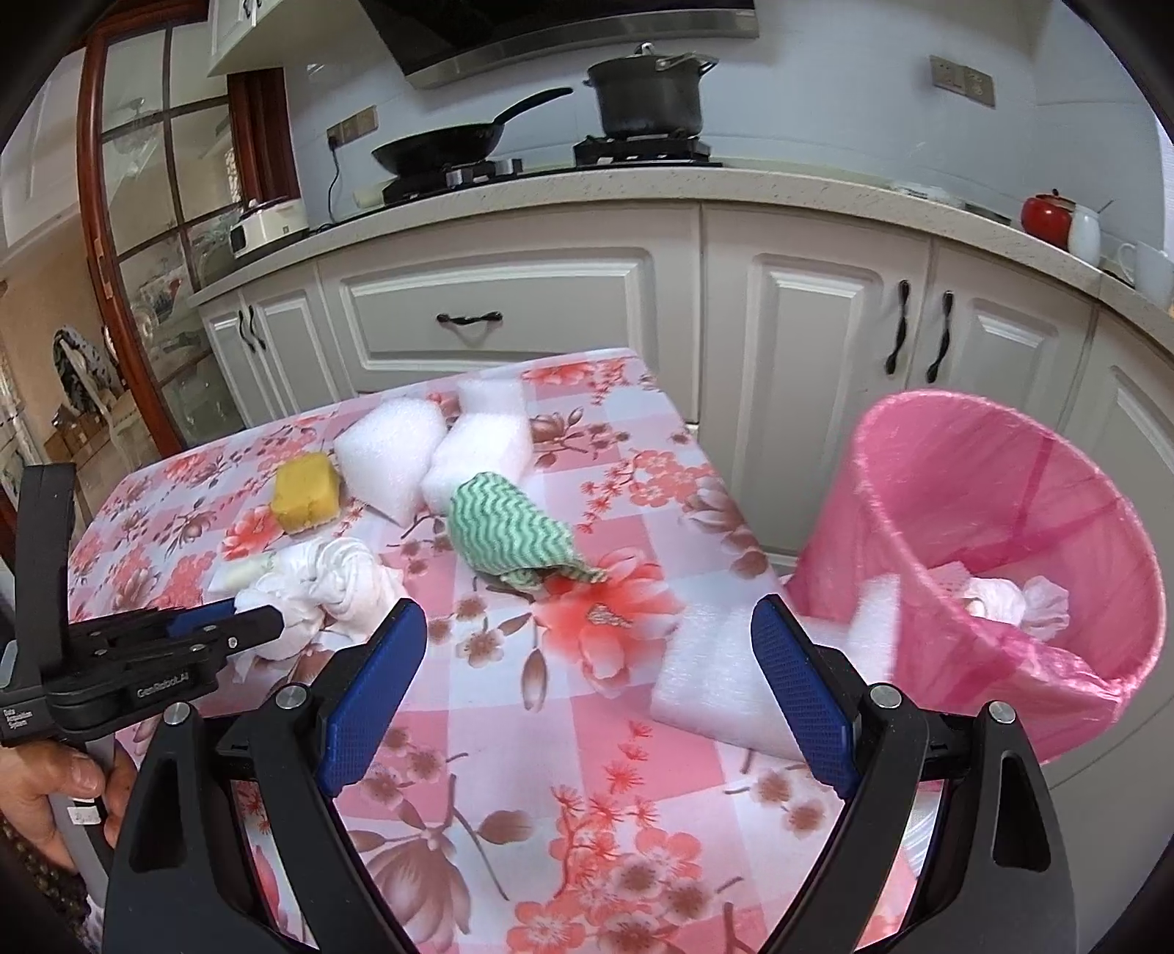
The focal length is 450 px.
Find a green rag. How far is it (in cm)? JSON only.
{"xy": [499, 531], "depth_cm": 21.8}
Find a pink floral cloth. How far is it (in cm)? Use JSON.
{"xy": [523, 809], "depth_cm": 14.7}
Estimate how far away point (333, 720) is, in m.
0.06
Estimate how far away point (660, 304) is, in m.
0.57
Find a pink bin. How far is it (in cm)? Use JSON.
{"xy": [943, 478], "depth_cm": 26.6}
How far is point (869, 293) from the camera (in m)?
0.45
